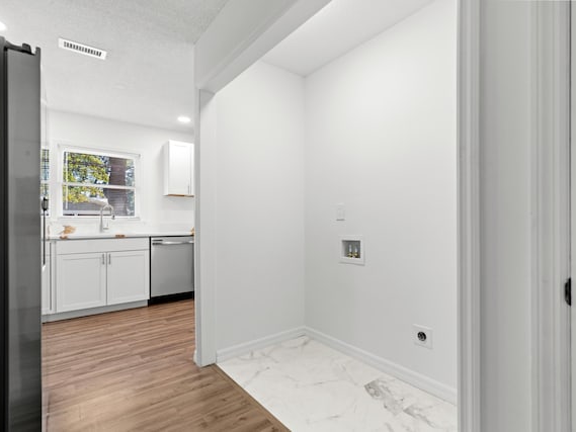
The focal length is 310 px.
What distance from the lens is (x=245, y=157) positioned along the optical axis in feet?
8.48

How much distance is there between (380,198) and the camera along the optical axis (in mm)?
2235

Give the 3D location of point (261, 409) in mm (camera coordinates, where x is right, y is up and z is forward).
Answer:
(-149, -1112, 1768)

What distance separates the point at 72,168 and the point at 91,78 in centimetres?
160

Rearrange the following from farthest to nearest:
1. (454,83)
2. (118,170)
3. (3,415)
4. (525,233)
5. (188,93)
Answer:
(118,170)
(188,93)
(454,83)
(3,415)
(525,233)

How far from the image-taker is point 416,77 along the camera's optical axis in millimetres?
1982

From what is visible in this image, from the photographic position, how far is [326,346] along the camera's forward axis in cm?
263

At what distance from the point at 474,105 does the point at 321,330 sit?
2.35m

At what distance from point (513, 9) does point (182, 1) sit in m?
1.95

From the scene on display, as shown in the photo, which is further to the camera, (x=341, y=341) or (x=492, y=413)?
(x=341, y=341)

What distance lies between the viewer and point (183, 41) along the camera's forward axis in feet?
8.01

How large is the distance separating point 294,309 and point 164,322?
150 centimetres

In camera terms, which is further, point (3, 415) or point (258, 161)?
point (258, 161)

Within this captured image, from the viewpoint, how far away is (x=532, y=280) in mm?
686

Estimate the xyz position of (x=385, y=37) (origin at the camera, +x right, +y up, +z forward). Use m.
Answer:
(0.70, 1.28, 2.18)

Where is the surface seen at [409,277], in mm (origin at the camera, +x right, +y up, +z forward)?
(818, -415, 2033)

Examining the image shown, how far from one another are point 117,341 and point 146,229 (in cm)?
207

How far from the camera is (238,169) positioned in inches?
100

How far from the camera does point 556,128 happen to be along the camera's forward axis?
663mm

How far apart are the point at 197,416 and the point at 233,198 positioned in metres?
1.48

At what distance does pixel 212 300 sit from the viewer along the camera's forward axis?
235cm

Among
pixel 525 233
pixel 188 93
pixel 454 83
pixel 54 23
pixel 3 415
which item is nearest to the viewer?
pixel 525 233

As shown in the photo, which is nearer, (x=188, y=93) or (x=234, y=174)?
(x=234, y=174)
